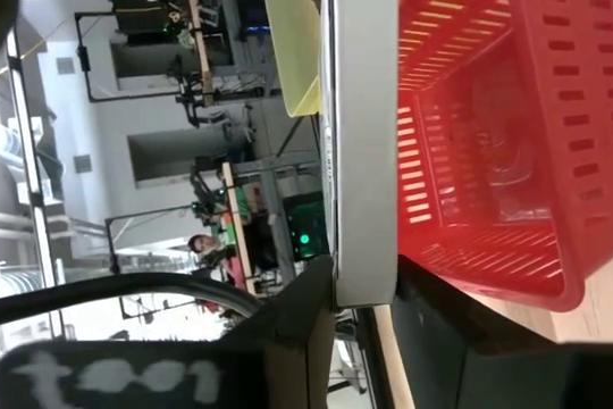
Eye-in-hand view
To point right at the packet near (357, 148), I need to shift 5 millimetres to the left and 40 millimetres up.
The red bin near (511, 148) is at a depth of 175 millimetres.
The sideways correction needed to align the end effector with the red bin near (511, 148) is 75 millimetres to the right.
